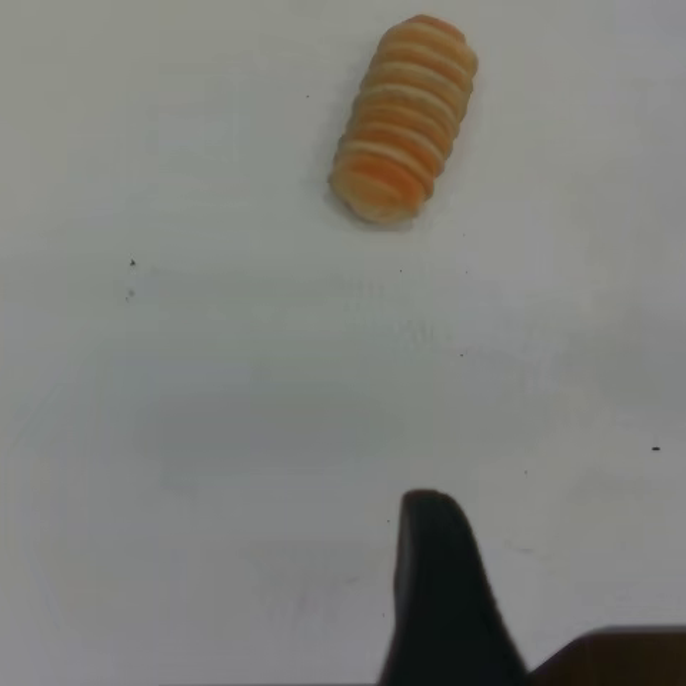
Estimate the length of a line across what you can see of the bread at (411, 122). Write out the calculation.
True size ≈ 6.2 cm
Opposite edges: (354, 102), (453, 138)
Apparent size = √((453 - 354)² + (138 - 102)²) = 105 px
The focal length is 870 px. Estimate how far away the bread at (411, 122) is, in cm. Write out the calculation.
Depth = focal length × true size / apparent size = 870 × 6.2 / 105 = 51.4 cm
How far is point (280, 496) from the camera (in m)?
0.436
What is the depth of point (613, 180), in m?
0.524
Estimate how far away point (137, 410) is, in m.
0.457
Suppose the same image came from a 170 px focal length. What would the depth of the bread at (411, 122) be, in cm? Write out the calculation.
Depth = focal length × true size / apparent size = 170 × 6.2 / 105 = 10.0 cm
